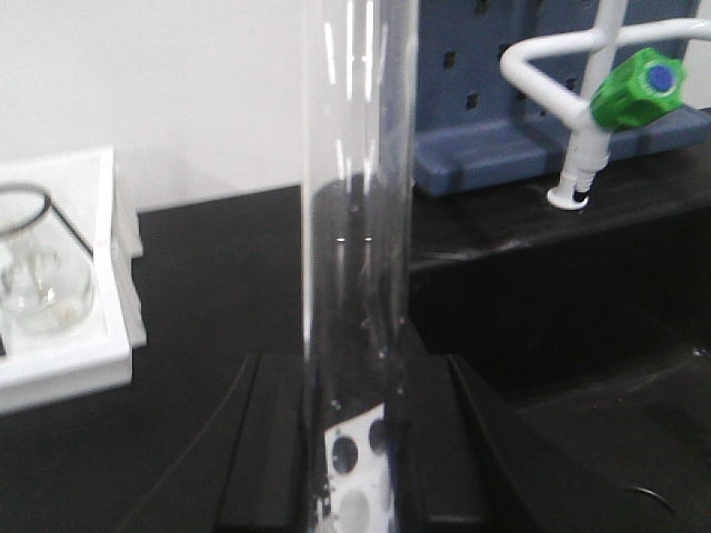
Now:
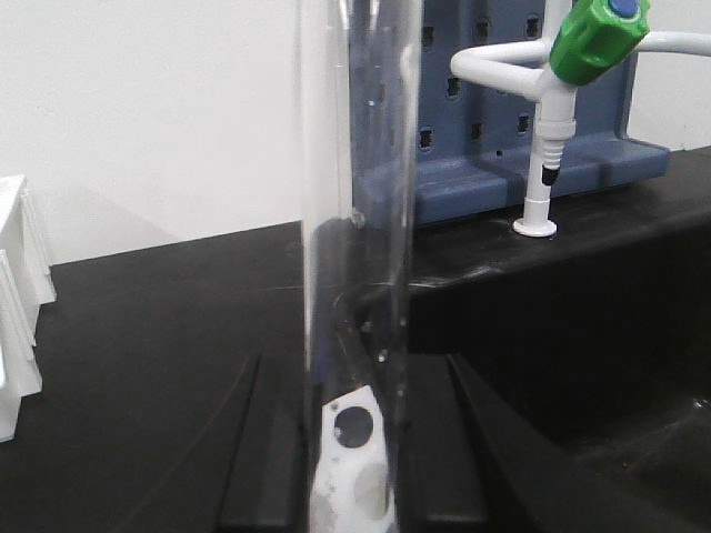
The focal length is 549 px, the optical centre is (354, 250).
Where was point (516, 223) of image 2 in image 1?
[550, 193]
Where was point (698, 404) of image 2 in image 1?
[696, 352]
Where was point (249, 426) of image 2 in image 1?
on the gripper
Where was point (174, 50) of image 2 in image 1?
[239, 22]
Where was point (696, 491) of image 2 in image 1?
[678, 429]
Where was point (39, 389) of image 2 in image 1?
[146, 343]
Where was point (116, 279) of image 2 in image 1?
[190, 232]
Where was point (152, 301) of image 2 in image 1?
[224, 259]
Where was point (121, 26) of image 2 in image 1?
[191, 1]
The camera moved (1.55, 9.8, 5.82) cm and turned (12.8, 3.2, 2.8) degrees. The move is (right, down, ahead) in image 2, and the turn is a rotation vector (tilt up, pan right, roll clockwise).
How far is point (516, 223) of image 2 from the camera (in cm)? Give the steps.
In image 1: (550, 193)
Lens distortion: small
Without the rotation = (550, 193) rotated by (-12.8, -3.2, -2.8) degrees = (516, 307)
Parallax in y = 307 - 223 = 84 px
Pixels from centre = 307 - 250 = 57 px
Depth = (focal length · move down - pixels from centre · move ahead) / parallax = (549 · 9.8 - 57 · 5.82) / 84 = (5380.2 - 331.74) / 84 = 5048.46 / 84 = 60.1 cm
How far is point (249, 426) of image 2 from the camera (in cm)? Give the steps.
In image 1: it moves with the camera, so can't triangulate
Depth by eye ≈ 9.0 cm
